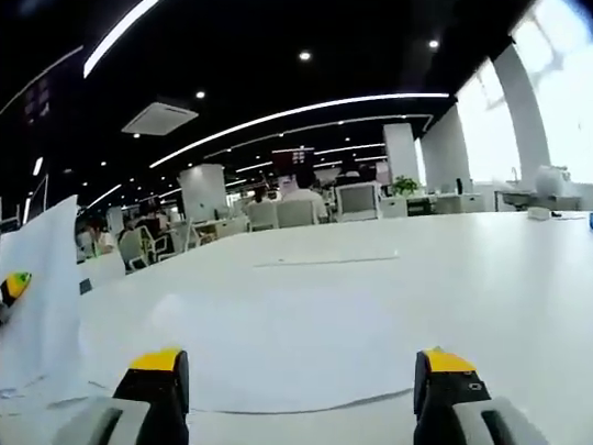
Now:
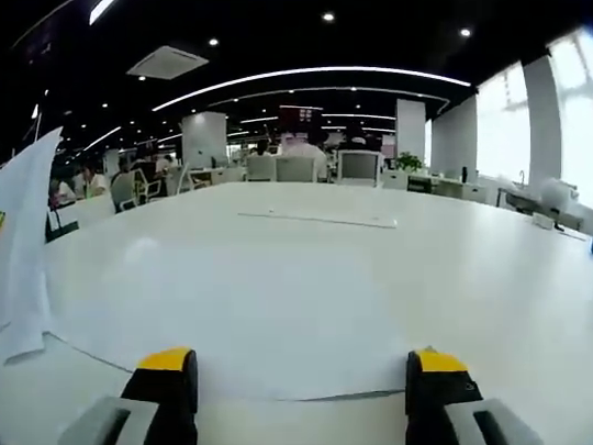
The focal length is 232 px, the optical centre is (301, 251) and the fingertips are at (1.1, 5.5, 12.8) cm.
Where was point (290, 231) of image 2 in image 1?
[300, 275]
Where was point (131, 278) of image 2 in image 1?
[156, 332]
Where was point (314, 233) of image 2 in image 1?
[322, 274]
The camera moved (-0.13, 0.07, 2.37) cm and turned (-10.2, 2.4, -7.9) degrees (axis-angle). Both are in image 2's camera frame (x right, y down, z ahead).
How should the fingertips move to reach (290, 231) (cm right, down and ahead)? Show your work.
Match in image 1: (300, 275)
Lens distortion: small
Without the rotation = (300, 275) rotated by (10.2, -2.4, 7.9) degrees = (290, 233)
Disparity in y = 233 - 231 = 2 px, too small to triangulate
Estimated depth: about 34.6 cm
Right of the camera = (x - centre x) * depth / focal length = (290 - 301) * 34.6 / 232 = -1.6 cm
Down from the camera = (y - centre y) * depth / focal length = (231 - 251) * 34.6 / 232 = -3.0 cm
From the fingertips = (right, down, depth) - fingertips = (-1.6, -3.0, 34.6) - (1.1, 5.5, 12.8) = (-2.7, -8.5, 21.8) cm
If I closed now, would that point be between the fingertips? no
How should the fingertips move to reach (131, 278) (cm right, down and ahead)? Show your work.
Match in image 1: (156, 332)
Lens distortion: too large to triangulate
Estimated depth: about 20.1 cm
Right of the camera: about -18.4 cm
Down from the camera: about 3.0 cm
From the fingertips = (right, down, depth) - fingertips = (-18.4, 3.0, 20.1) - (1.1, 5.5, 12.8) = (-19.5, -2.5, 7.3) cm
If I closed now, would that point be between the fingertips? no
